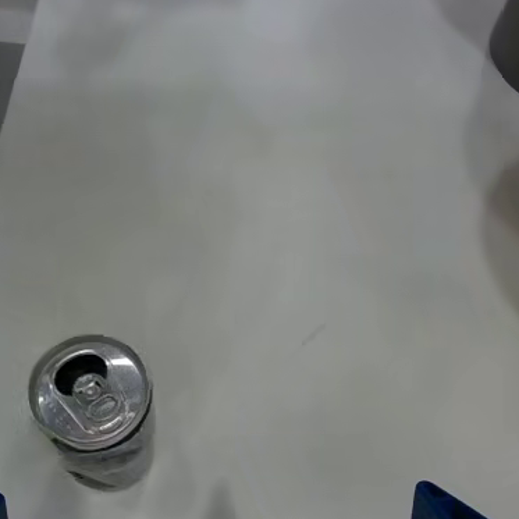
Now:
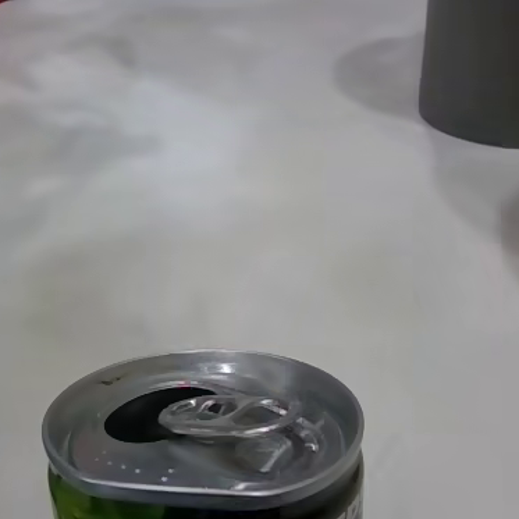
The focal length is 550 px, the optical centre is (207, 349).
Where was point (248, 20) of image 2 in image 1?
out of view
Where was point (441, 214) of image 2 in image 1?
[451, 159]
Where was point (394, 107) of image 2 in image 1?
[468, 31]
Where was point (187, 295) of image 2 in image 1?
[220, 166]
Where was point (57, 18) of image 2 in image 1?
out of view
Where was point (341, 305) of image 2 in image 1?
[336, 214]
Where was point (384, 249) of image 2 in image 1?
[390, 176]
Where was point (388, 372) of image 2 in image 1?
[347, 278]
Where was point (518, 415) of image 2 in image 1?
[421, 338]
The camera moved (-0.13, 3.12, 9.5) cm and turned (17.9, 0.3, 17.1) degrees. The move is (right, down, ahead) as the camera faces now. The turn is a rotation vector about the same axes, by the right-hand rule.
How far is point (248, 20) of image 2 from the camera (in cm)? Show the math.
Same point in image 1: out of view, so can't triangulate
Depth ~ 68.6 cm
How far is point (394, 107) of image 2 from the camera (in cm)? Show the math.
Same point in image 1: (468, 31)
Lens distortion: too large to triangulate
Depth ~ 49.6 cm
